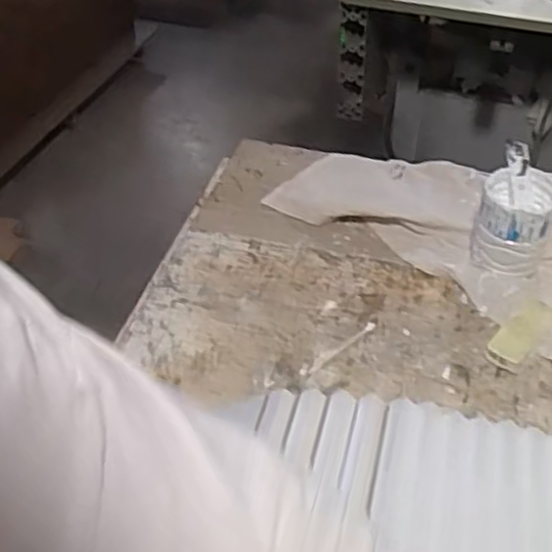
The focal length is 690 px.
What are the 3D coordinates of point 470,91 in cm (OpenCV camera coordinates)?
(47.3, -45.0, 162.8)

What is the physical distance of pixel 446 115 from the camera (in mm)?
1678

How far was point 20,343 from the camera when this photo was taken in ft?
0.708

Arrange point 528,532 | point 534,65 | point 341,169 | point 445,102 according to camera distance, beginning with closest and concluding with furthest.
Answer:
point 528,532 < point 341,169 < point 534,65 < point 445,102

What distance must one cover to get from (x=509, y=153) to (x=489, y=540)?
1.106 feet

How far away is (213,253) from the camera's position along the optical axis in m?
0.657

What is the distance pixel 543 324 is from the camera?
1.840ft

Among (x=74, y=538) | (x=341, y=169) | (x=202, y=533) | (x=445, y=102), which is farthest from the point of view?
(x=445, y=102)

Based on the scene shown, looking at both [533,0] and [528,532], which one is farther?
[533,0]

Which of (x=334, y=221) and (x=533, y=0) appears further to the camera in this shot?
(x=533, y=0)

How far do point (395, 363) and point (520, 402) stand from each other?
10.1cm

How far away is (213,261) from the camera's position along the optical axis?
650 millimetres

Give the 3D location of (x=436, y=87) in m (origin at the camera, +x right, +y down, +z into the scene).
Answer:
(0.400, -0.470, 1.672)

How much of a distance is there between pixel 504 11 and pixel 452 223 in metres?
0.650

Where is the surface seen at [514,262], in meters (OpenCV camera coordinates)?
(0.213, -0.012, 0.602)

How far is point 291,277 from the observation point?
0.635m

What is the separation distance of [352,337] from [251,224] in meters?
0.184

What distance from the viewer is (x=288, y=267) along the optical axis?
0.645m

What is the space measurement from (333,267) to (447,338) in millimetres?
127

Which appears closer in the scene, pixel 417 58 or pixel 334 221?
pixel 334 221

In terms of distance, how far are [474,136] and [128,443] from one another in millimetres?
1582

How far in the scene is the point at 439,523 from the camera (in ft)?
1.380

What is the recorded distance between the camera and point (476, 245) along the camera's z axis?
0.622 metres
